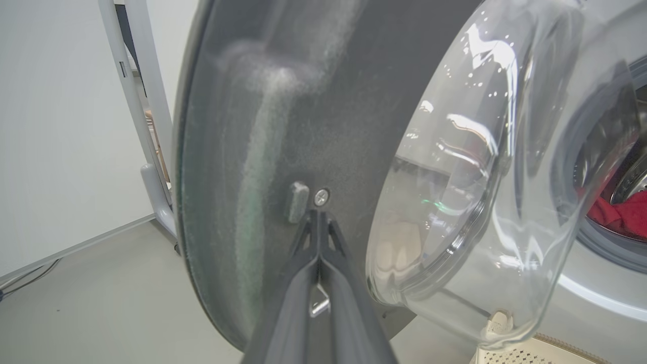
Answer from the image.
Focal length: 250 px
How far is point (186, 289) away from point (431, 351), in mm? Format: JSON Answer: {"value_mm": 553}
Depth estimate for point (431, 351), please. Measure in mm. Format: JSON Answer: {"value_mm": 490}
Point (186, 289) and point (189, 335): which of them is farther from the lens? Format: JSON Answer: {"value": "point (186, 289)"}
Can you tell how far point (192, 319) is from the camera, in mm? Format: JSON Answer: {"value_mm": 518}
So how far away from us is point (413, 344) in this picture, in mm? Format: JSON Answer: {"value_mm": 502}
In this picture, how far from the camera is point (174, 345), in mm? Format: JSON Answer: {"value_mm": 470}
